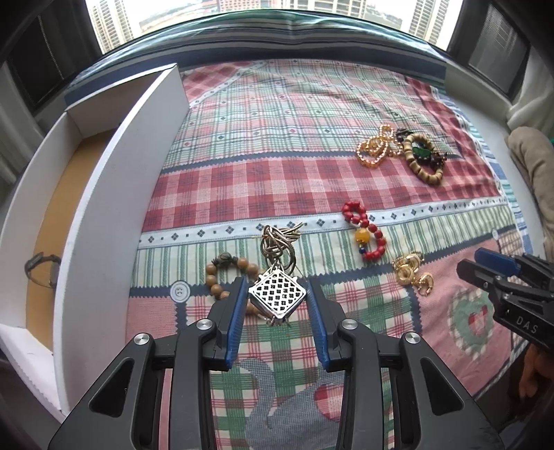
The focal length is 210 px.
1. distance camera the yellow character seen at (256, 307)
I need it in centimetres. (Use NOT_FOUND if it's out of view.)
NOT_FOUND
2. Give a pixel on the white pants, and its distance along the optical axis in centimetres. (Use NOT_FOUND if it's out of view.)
NOT_FOUND
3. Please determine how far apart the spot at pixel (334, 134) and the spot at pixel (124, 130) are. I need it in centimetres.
28.1 centimeters
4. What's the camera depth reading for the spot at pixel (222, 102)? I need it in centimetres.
32.7 centimeters
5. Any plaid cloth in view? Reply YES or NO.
YES
